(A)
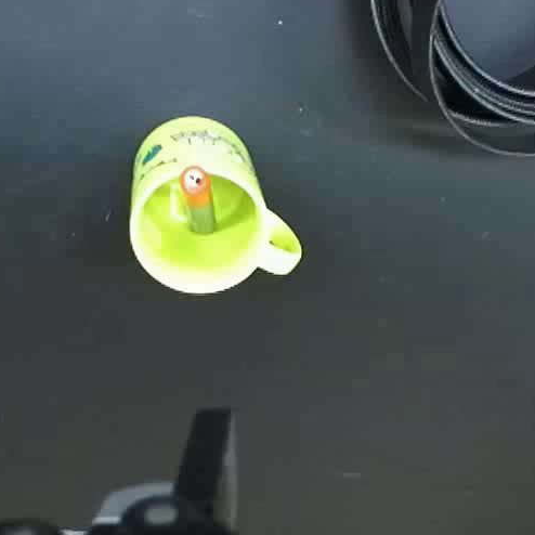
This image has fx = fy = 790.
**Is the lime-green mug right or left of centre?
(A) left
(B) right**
A

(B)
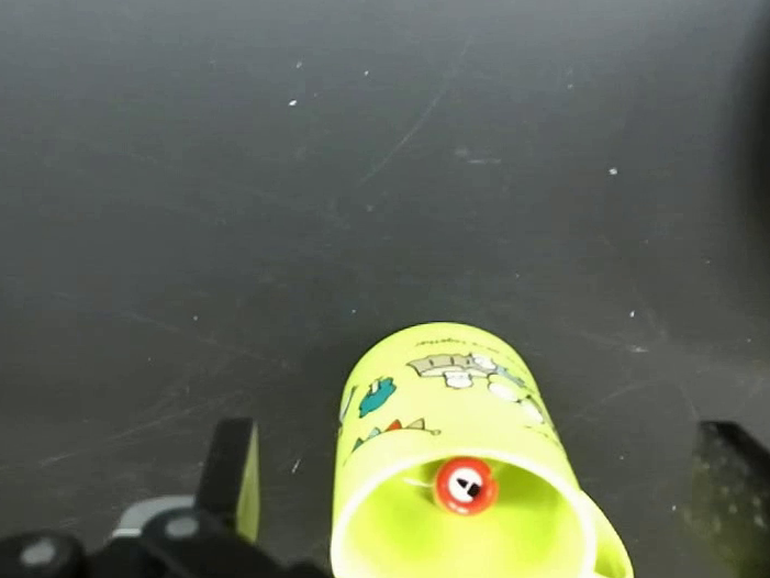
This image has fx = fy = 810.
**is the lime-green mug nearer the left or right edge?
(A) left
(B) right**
B

